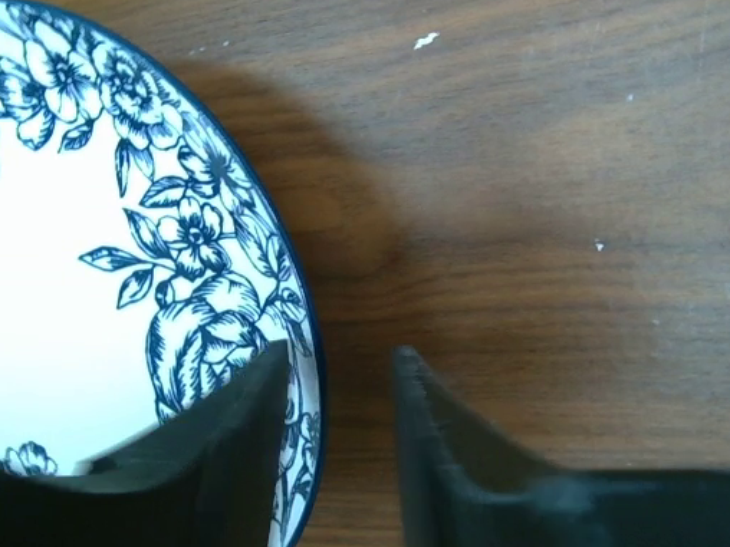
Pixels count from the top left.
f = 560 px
[INFO] the spot at pixel <13, 259> vs the spot at pixel <119, 53> nearer: the spot at pixel <119, 53>
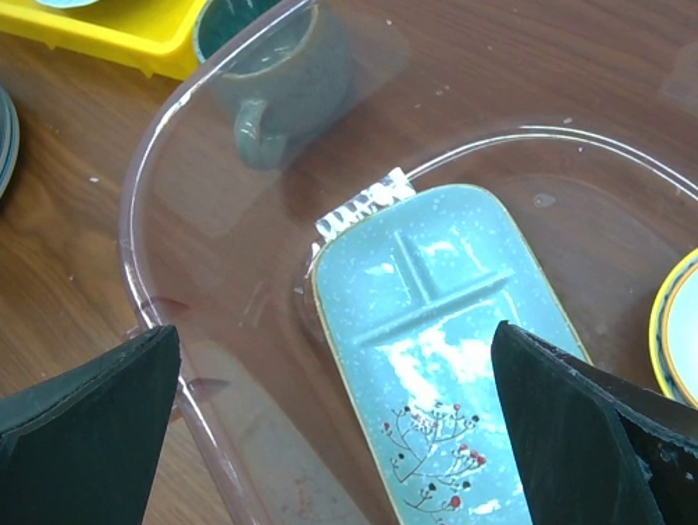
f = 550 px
[INFO] the spot at pixel <626, 212> vs the spot at pixel <533, 476> nearer: the spot at pixel <533, 476>
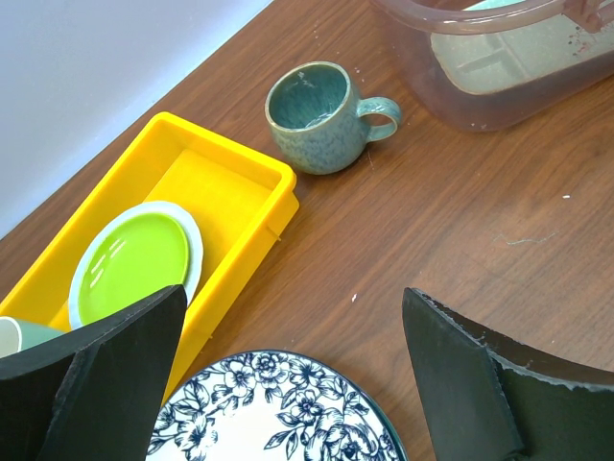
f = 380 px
[INFO] the spot at pixel <86, 372> vs the spot at pixel <439, 333> nearer: the spot at pixel <86, 372>
